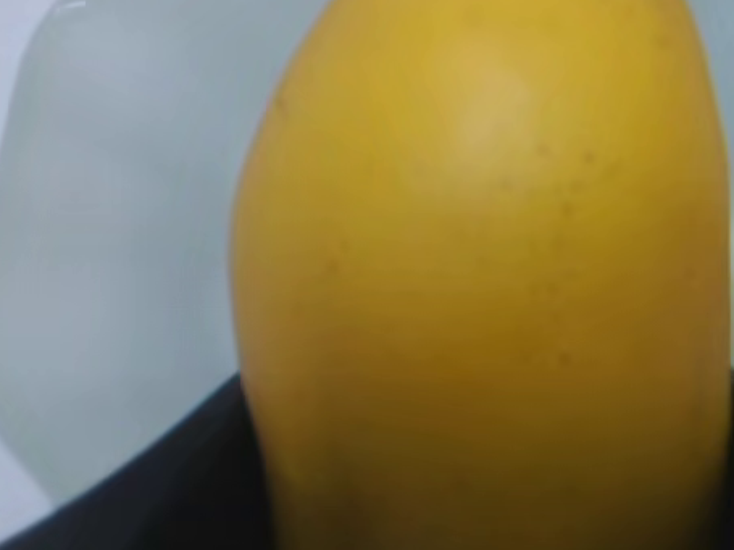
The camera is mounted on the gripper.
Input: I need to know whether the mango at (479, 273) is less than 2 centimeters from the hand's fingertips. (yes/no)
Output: no
